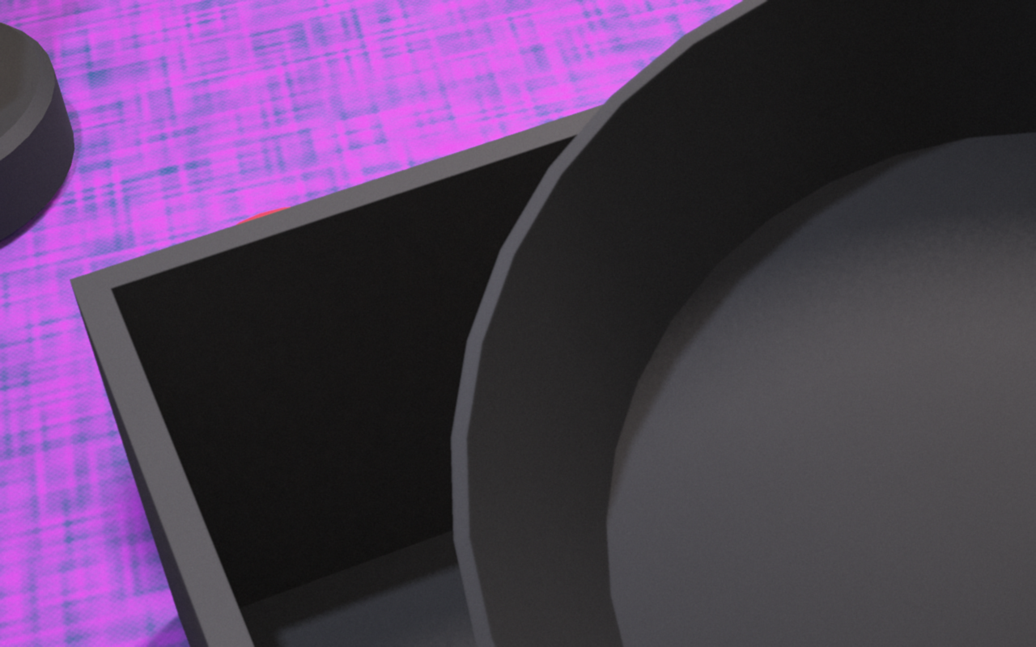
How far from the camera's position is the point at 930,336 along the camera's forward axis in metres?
0.48

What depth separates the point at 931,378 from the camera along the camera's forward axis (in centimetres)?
47.5

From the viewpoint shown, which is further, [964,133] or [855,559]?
[964,133]

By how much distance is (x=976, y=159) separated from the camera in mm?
498

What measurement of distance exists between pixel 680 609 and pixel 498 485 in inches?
1.92

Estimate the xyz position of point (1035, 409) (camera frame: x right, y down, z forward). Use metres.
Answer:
(0.107, 0.018, 0.469)

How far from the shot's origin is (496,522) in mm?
433

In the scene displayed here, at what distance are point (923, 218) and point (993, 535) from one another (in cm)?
7.4

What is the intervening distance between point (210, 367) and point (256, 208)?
0.632 ft

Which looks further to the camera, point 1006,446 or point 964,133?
point 964,133

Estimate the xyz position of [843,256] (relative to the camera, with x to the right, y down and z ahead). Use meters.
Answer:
(0.070, -0.014, 0.490)

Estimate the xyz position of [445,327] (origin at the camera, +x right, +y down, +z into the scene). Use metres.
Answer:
(-0.018, 0.001, 0.573)

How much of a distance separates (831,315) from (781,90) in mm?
49

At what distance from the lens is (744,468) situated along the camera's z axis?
46.9 centimetres

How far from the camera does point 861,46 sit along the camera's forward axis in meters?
0.48

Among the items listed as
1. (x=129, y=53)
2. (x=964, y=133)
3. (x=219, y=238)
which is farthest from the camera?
(x=129, y=53)

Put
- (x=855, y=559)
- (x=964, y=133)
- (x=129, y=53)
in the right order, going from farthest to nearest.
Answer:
(x=129, y=53), (x=964, y=133), (x=855, y=559)

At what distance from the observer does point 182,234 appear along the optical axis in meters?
0.73

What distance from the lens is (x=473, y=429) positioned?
436 millimetres

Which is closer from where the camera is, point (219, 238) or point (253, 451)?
point (219, 238)

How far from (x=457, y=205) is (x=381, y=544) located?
4.32 inches

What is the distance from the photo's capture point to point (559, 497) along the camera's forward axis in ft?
1.49

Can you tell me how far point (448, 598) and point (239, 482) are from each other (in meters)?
0.07
